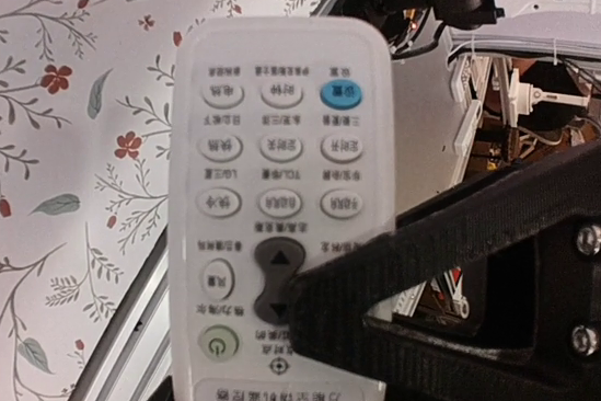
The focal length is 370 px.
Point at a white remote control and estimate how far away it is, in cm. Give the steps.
Location: (282, 168)
Opposite edges: (171, 243), (359, 243)
Apparent size = 359 - 171 = 188 px
Physical size ≈ 3.8 cm
Distance = focal length · physical size / apparent size = 370 · 3.8 / 188 = 7.5 cm
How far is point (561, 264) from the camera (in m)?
0.06
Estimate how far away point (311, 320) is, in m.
0.07
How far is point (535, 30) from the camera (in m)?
0.49
